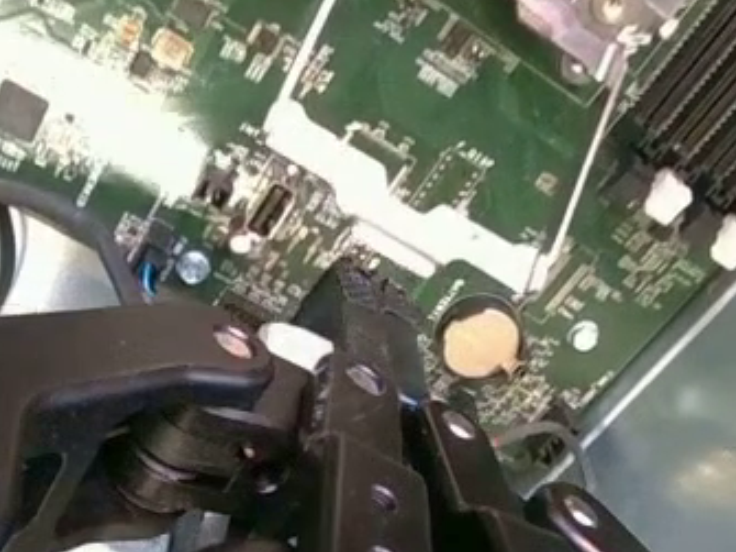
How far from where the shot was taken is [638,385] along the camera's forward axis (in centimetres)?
23.0

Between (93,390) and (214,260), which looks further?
(214,260)

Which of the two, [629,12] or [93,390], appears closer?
[93,390]

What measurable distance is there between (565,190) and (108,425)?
143 mm

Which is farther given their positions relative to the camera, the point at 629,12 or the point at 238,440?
the point at 629,12

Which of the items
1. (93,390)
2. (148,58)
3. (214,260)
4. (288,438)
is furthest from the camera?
(214,260)

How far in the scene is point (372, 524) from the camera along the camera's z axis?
85 mm

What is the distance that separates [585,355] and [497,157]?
0.200 ft

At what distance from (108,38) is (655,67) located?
118 millimetres

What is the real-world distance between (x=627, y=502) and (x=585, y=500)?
0.326ft

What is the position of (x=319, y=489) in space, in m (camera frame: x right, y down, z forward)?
(-0.005, 0.022, 0.089)

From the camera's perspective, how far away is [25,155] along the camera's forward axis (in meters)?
0.197

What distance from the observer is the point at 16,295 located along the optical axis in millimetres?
227

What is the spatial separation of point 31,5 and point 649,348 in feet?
0.554

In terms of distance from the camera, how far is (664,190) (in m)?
0.195

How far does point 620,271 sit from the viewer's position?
0.730ft

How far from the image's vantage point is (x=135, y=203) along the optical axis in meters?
0.205

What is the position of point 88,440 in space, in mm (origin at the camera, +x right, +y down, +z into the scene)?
(-31, 18, 93)

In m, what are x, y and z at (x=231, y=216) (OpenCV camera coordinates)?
(-0.032, -0.014, 0.207)

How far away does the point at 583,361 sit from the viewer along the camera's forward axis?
23.3 cm

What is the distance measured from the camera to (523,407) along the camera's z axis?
0.784 ft

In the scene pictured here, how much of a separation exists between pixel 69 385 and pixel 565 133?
14.7cm

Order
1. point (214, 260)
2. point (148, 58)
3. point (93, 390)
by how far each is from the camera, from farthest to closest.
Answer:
point (214, 260) > point (148, 58) > point (93, 390)
